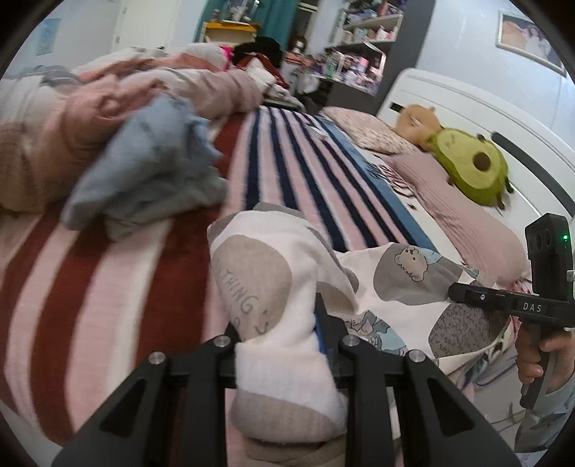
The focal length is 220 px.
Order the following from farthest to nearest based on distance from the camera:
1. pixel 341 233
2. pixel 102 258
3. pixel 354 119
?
pixel 354 119 → pixel 341 233 → pixel 102 258

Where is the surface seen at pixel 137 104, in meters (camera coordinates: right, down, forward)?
(-0.245, -0.226, 0.249)

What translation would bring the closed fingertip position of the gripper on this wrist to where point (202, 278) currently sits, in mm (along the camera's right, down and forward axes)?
(-96, 8, 109)

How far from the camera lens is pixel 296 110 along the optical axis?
176.6 cm

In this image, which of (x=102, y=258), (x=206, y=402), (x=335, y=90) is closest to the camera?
(x=206, y=402)

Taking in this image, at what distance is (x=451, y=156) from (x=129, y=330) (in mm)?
1030

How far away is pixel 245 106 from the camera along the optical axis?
0.798m

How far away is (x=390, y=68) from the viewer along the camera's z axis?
109.8 centimetres

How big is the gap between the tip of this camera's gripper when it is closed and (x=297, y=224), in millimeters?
51

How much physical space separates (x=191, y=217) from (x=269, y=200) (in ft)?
0.483

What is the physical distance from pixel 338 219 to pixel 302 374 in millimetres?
368

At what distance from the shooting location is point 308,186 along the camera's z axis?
48.8 cm

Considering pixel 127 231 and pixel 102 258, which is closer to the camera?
pixel 102 258

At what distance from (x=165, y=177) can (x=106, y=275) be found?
14.6 centimetres

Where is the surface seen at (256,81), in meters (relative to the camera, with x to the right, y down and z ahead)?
(-0.246, -1.349, 1.491)

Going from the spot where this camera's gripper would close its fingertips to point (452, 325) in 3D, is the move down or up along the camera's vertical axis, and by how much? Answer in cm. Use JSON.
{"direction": "down", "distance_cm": 4.2}

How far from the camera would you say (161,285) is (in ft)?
0.709

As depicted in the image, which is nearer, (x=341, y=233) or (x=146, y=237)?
(x=146, y=237)

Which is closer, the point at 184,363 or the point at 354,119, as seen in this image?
the point at 184,363

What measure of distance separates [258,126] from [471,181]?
848mm

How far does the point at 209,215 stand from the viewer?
1.062ft

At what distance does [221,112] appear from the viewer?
686 millimetres

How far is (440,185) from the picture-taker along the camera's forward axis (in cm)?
60.2

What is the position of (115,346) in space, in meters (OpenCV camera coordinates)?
(-0.168, 0.103, 0.150)

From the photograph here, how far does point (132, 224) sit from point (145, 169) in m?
0.090

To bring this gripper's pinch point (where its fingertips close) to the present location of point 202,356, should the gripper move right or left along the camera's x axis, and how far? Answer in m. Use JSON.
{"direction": "left", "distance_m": 0.031}

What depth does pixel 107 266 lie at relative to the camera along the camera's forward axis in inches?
8.10
